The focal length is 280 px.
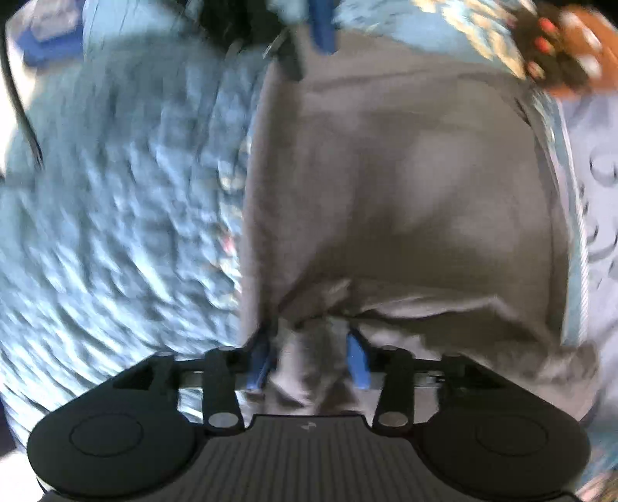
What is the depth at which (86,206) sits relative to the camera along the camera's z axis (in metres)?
0.143

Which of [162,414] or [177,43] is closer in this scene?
[162,414]

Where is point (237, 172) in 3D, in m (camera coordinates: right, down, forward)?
(-0.043, -0.057, 0.158)

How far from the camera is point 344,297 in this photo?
149 millimetres

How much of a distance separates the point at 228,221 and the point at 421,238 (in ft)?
0.405

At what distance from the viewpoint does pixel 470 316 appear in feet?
0.518

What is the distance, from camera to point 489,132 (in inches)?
7.72

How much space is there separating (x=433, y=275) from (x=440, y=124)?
123 mm

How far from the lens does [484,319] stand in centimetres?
15.8

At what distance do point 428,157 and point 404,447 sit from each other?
0.193 meters

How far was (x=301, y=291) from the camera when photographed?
5.94 inches

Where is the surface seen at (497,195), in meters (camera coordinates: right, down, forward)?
(0.150, -0.059, 0.190)

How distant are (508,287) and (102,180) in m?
0.300

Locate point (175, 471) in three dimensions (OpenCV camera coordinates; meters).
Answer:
(-0.024, 0.036, 0.038)

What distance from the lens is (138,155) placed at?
0.485 feet

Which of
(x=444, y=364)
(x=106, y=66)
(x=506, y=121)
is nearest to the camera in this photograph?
(x=444, y=364)

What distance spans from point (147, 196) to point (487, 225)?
23.6 cm

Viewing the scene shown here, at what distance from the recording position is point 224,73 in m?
0.159

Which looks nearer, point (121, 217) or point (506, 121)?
point (121, 217)

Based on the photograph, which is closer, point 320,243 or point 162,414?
point 162,414

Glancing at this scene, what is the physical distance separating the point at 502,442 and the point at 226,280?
0.489ft

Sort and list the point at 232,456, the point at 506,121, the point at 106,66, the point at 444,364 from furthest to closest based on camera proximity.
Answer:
1. the point at 506,121
2. the point at 106,66
3. the point at 444,364
4. the point at 232,456

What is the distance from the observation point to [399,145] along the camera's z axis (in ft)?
0.607
